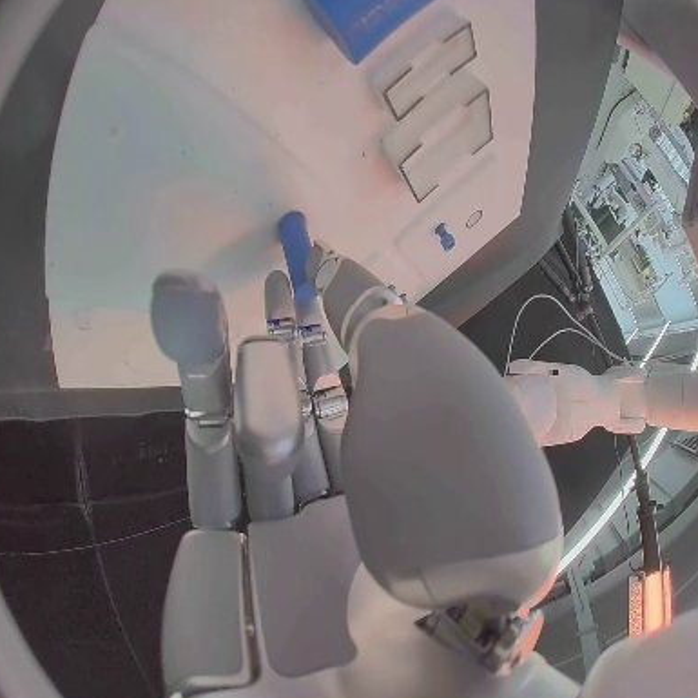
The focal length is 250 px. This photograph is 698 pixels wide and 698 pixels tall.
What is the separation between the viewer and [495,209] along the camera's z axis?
9.44 inches

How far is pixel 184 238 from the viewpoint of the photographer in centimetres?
11.6

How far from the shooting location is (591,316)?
50.0cm

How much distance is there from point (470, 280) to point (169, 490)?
869 millimetres

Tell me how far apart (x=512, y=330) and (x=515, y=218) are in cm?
46.9

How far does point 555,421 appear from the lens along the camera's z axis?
10.54 inches

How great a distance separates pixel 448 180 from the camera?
170 millimetres

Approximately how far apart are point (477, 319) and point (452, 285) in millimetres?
399

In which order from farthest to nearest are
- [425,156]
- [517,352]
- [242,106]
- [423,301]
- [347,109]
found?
[517,352] > [423,301] > [425,156] > [347,109] > [242,106]

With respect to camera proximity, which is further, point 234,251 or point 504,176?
point 504,176

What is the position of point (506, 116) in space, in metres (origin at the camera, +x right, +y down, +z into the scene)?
(0.120, -0.148, 0.133)

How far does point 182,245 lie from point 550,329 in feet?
2.866

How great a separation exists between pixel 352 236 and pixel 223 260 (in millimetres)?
96

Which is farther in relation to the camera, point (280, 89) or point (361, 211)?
point (361, 211)

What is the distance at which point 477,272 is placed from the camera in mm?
389

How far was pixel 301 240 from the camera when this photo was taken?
0.128 metres

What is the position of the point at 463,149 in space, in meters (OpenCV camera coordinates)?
(0.074, -0.107, 0.131)

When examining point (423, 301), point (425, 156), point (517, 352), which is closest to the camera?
point (425, 156)

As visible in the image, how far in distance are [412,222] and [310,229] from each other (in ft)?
0.307

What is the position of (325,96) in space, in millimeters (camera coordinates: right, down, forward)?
(-14, -96, 94)

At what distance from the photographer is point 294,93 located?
0.287ft

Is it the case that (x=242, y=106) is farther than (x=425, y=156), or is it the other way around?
(x=425, y=156)

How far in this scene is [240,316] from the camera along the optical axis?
19.6cm
